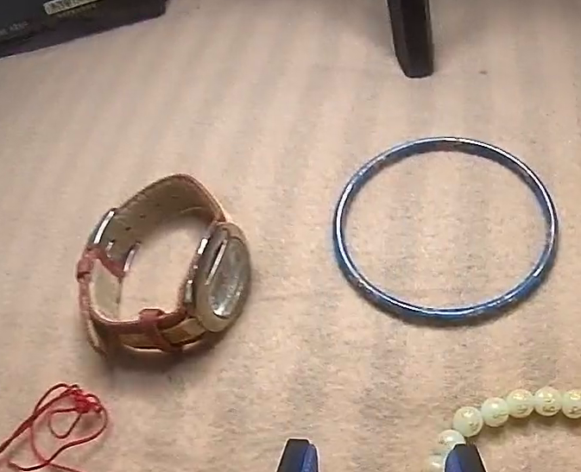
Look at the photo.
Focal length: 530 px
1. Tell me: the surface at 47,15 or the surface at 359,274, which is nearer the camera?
surface at 359,274
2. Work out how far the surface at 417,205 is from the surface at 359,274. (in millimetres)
31
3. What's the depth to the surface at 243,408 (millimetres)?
148
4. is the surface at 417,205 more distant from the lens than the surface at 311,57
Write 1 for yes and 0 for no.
0
